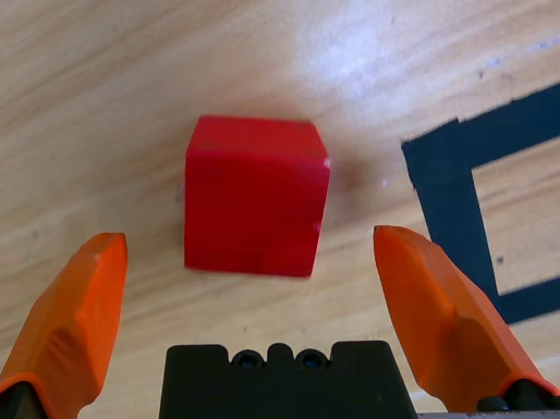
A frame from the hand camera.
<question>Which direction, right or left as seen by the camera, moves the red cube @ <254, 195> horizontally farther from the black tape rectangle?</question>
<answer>Left.</answer>
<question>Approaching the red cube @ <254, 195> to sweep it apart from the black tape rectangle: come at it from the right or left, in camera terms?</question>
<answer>Right.</answer>
